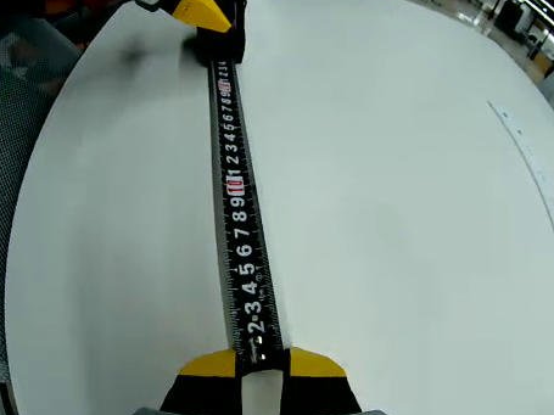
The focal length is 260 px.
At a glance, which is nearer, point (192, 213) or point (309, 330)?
point (309, 330)

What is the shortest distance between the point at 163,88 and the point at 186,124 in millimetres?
59

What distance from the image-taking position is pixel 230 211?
0.439 ft

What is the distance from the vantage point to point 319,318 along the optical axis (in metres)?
0.134

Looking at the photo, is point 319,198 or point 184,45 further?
point 184,45

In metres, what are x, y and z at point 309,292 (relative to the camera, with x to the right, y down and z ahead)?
(0.019, 0.048, 0.139)

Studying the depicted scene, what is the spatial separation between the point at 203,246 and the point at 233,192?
3.6 cm

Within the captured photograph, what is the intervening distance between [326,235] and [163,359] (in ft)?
0.397

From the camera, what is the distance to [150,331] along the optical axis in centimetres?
12.0

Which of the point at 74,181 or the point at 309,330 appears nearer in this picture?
the point at 309,330

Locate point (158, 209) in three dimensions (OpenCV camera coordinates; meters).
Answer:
(-0.075, 0.001, 0.152)

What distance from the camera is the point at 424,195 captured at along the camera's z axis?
177 millimetres

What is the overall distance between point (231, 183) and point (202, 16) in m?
0.140

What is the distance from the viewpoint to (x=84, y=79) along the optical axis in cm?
20.9

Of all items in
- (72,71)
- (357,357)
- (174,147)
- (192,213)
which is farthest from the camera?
(72,71)

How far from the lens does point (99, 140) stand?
0.565 ft

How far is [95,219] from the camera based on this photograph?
0.473 ft

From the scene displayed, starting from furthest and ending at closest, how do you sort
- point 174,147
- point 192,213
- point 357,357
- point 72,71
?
point 72,71 → point 174,147 → point 192,213 → point 357,357

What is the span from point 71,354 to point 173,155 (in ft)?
0.511

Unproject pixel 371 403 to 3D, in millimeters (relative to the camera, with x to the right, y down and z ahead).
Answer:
(58, 114, 112)

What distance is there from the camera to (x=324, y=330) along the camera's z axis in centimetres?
13.1

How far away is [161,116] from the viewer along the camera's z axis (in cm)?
18.6

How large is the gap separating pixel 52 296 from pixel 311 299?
0.171 meters
